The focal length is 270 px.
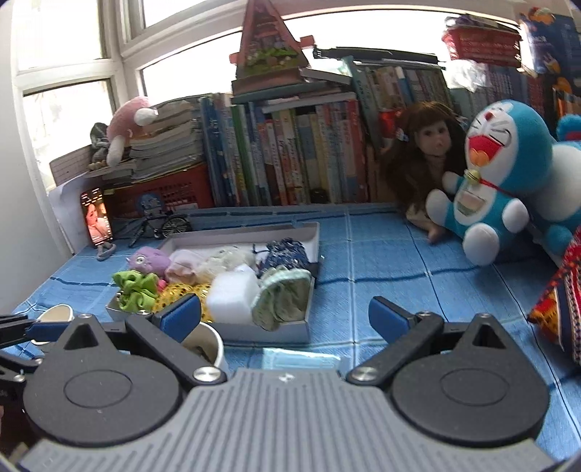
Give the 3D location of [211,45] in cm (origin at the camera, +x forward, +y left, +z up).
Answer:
(66.3, 23.1, 56.7)

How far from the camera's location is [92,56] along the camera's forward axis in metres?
0.59

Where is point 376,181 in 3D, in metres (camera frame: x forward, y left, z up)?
(0.554, -0.191, 0.107)

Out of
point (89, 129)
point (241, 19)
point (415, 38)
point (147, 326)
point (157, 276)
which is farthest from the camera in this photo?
point (89, 129)

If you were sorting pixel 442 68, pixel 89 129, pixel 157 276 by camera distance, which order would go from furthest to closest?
pixel 89 129, pixel 442 68, pixel 157 276

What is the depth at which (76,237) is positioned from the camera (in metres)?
0.59

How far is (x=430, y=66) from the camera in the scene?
1.515ft

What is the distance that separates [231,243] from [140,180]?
0.32 m

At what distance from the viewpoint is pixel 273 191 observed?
25.08 inches

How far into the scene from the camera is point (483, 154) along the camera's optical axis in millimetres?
296

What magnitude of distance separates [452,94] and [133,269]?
72.5 cm

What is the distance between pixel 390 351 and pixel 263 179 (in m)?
0.59

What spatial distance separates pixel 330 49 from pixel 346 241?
17.34 inches

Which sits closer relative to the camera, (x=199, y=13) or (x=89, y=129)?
(x=199, y=13)

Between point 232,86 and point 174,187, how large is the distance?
279mm

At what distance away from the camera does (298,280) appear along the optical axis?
0.28 meters

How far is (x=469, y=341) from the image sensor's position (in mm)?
61

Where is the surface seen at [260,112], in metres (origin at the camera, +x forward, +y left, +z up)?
(0.554, 0.059, 0.261)

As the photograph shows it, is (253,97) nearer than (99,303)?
No

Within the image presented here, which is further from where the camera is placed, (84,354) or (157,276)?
(157,276)

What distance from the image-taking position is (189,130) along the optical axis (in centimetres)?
54.4

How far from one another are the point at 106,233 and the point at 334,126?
25.61 inches

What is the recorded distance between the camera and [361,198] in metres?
0.59
